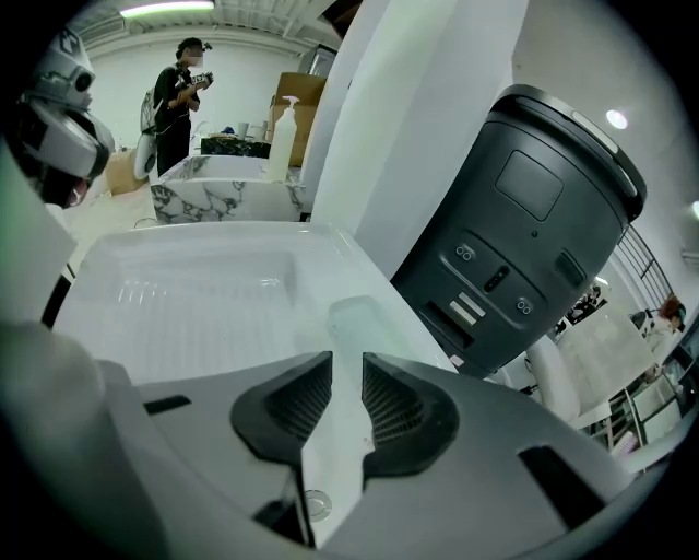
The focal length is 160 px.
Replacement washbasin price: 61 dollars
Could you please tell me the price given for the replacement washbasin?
61 dollars
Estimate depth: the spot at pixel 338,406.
roughly 0.139 m
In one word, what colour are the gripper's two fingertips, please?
Black
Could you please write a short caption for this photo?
A gripper over a washbasin
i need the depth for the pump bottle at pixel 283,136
roughly 0.408 m
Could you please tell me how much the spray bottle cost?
Can't tell from the photo.
